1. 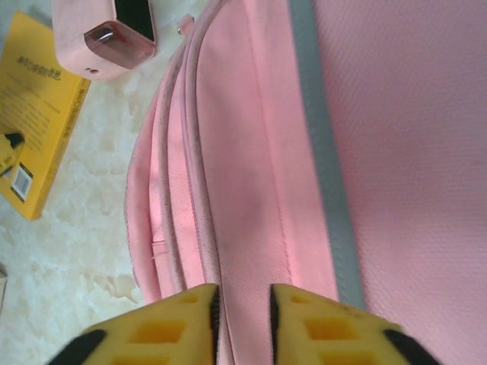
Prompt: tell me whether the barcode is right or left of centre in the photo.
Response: left

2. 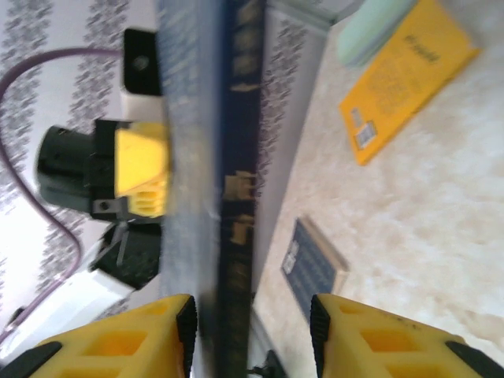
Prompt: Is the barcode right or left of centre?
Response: right

